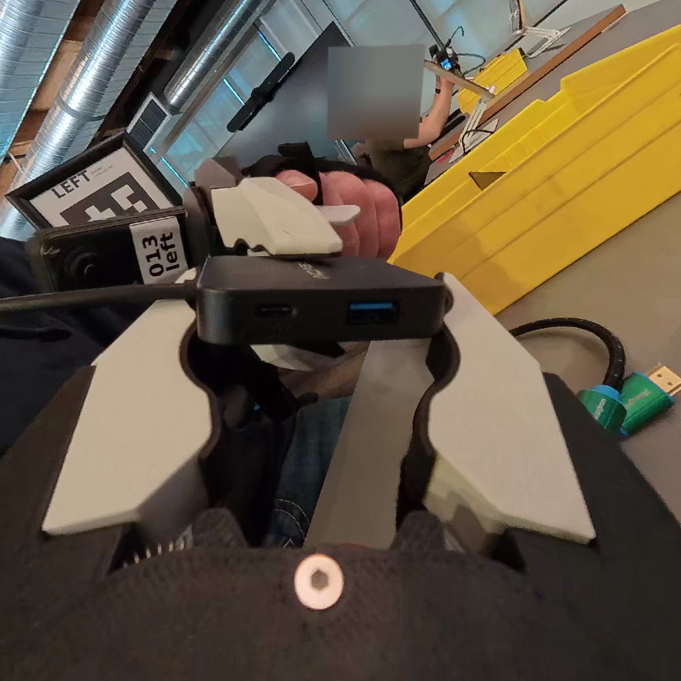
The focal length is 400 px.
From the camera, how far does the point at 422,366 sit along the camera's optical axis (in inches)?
15.14

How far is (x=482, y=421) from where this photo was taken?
0.262 feet

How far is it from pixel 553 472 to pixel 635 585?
0.017m

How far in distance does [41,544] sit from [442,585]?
0.056 m

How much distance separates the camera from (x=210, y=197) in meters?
0.185

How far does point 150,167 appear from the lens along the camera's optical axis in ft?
2.468

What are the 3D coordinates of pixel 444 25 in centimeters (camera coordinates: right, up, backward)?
(109.5, 339.7, -403.7)

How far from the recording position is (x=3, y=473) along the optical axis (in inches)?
2.56

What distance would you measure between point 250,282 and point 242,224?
68mm

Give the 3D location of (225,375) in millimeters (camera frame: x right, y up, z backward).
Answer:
(-158, -43, -531)

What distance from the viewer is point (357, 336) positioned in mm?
100

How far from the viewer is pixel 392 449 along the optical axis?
12.54 inches

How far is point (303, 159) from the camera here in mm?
197

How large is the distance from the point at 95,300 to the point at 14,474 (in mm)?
60

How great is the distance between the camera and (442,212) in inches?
19.87

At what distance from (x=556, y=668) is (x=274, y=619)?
0.103ft

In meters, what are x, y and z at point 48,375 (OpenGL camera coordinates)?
(-0.236, -0.026, -0.309)
